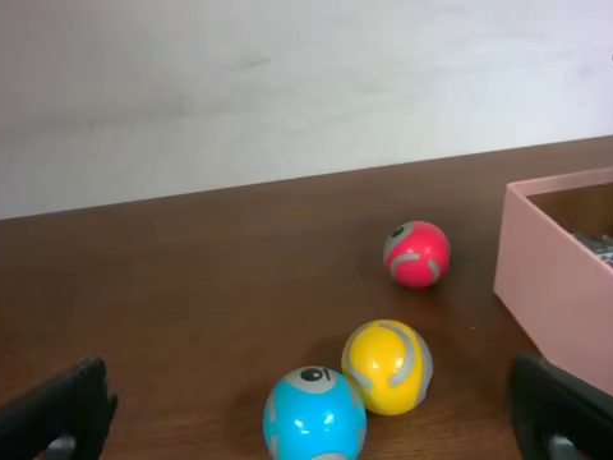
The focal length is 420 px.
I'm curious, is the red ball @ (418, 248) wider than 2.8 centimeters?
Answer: yes
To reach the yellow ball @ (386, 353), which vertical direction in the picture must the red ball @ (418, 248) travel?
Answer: down
